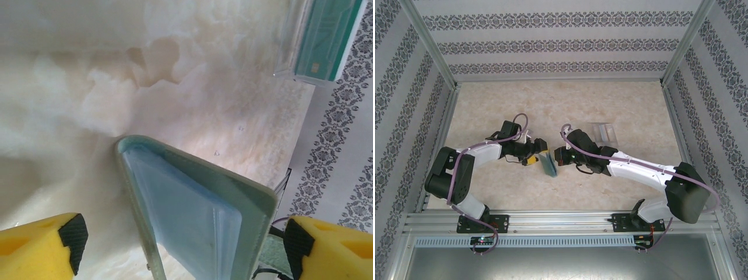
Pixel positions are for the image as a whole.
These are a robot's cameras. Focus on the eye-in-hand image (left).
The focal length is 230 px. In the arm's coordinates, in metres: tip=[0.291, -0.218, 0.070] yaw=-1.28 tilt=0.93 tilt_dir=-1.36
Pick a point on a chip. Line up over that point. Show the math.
Chip: pixel (323, 41)
Spot straight below the gripper: (100, 174)
Gap right in the image ≈ 0.269 m
Gap up in the image ≈ 0.049 m
Image right, in the arm's axes = (cos(yaw), sin(yaw)) = (cos(-1.28), sin(-1.28)) = (0.287, -0.958)
Image up, in the arm's axes = (-sin(yaw), cos(yaw)) = (0.958, 0.287)
Move = gap right × image right + gap up × image up = 0.269 × (0.287, -0.958) + 0.049 × (0.958, 0.287) = (0.124, -0.244) m
Target = tip + move = (0.291, -0.218) + (0.124, -0.244) = (0.415, -0.462) m
Length of the move = √(0.124² + (-0.244)²) = 0.274 m
Lined up to begin with (within 0.02 m)? 0.274 ≥ 0.02, so no
